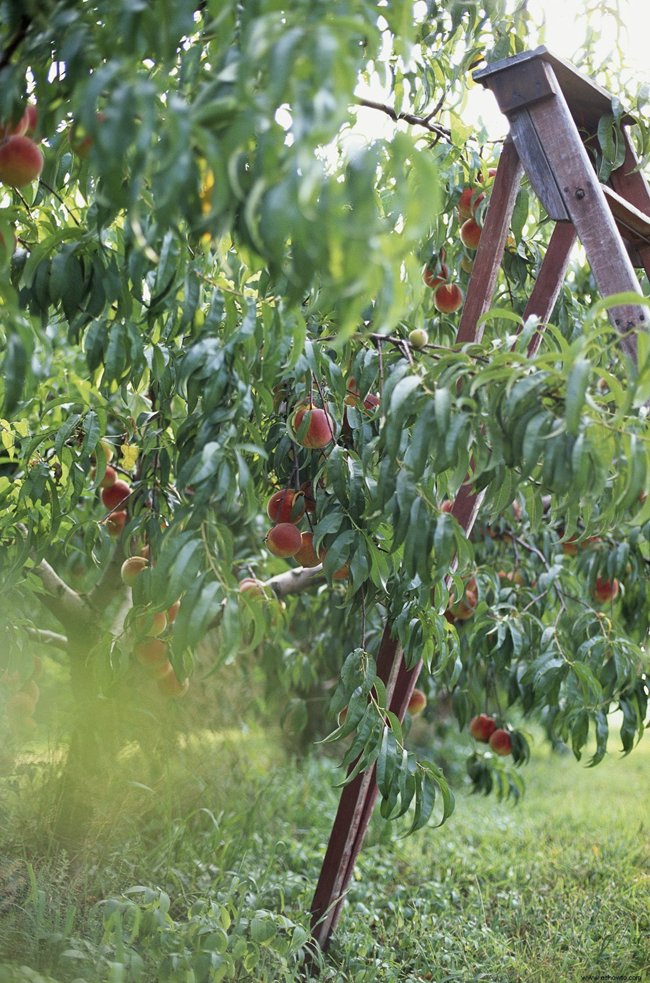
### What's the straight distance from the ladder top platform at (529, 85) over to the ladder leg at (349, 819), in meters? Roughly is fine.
The segment joining the ladder top platform at (529, 85) and the ladder leg at (349, 819) has a length of 1.72 meters.

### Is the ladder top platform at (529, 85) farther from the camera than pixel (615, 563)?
no

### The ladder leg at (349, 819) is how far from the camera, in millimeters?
The distance from the camera to the ladder leg at (349, 819) is 2493 millimeters.

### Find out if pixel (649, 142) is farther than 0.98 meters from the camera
yes

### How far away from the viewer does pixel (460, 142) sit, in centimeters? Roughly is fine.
Pixel (460, 142) lies at roughly 255 centimeters from the camera.

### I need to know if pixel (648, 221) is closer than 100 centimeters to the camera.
no

